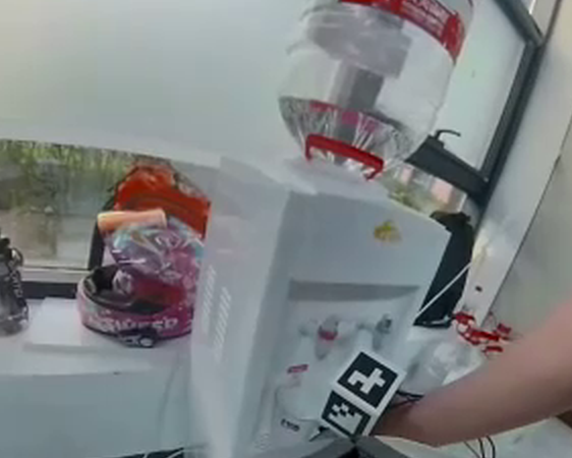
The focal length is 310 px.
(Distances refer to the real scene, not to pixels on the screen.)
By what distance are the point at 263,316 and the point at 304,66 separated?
1.053 feet

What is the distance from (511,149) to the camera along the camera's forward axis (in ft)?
4.162

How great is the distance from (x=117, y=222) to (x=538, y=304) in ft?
5.073

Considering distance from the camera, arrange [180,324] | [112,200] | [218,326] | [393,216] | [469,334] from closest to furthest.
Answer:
[393,216] → [218,326] → [180,324] → [112,200] → [469,334]

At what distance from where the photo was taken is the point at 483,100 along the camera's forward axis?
3.916 ft

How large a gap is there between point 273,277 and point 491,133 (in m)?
1.500

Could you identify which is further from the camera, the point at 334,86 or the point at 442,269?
the point at 442,269

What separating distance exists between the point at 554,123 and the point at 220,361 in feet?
5.410

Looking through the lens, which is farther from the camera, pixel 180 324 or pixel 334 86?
pixel 180 324

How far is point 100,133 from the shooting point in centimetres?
78.3

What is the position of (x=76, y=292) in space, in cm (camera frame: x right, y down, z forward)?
(-56.0, 14.7, 75.9)

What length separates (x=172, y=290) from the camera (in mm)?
641

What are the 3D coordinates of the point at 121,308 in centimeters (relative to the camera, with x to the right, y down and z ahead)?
(-35.2, 15.6, 62.0)

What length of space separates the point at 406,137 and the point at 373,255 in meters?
0.172

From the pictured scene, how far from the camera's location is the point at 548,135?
3.633ft

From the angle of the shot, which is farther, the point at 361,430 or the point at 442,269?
the point at 442,269

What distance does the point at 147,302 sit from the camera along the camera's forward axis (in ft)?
2.063

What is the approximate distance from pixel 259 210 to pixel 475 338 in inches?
38.30

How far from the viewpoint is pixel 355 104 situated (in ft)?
1.221

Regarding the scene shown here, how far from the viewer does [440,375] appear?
889mm

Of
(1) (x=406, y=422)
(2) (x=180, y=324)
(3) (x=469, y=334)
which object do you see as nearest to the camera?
(1) (x=406, y=422)

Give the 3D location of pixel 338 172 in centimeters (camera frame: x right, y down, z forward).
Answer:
(7.0, -7.9, 41.8)

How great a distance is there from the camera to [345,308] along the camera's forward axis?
16.09 inches
